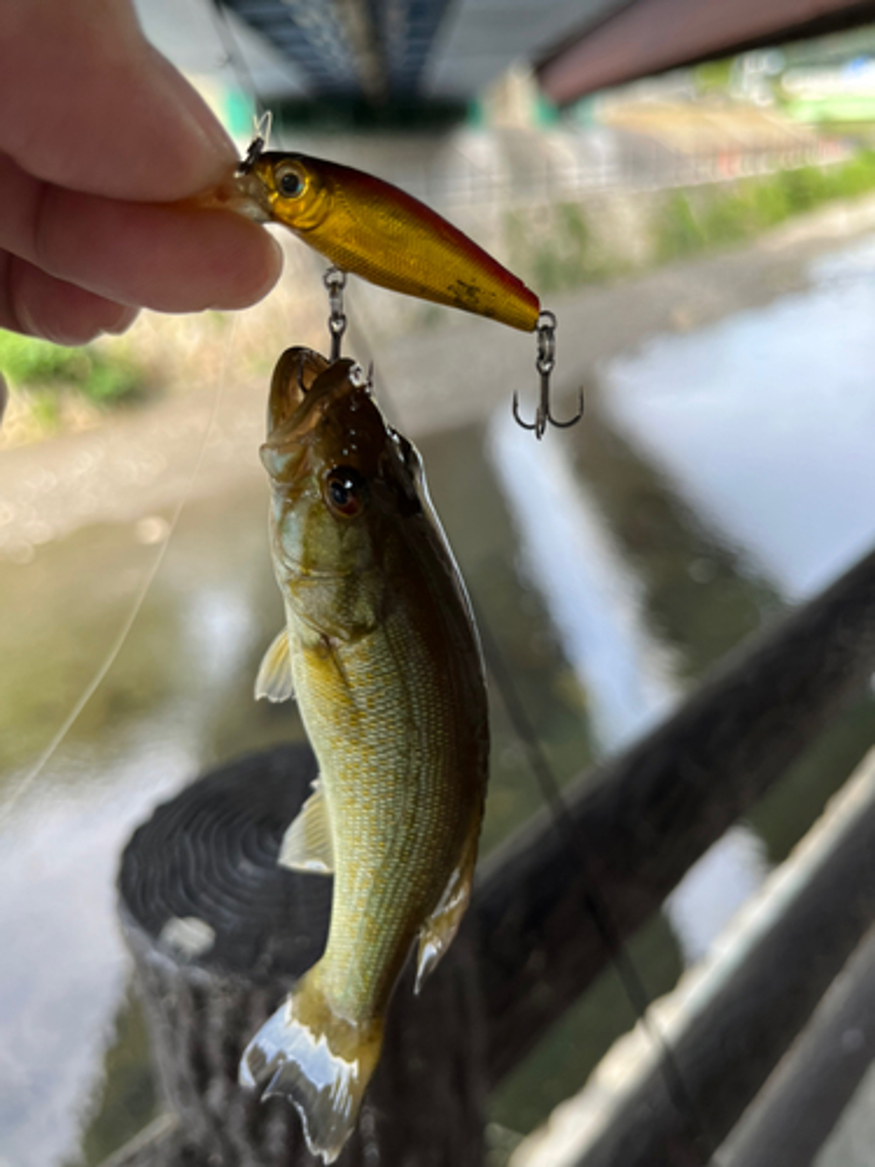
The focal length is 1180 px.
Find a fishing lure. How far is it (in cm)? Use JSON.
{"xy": [388, 246], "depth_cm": 15.1}
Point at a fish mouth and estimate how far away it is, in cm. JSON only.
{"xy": [309, 414], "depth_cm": 16.5}
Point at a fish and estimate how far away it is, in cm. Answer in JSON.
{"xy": [367, 727], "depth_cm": 16.4}
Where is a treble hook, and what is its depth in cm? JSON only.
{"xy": [544, 388], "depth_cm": 15.9}
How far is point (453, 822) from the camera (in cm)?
16.2
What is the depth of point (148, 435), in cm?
24.1
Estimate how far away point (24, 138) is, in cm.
16.5
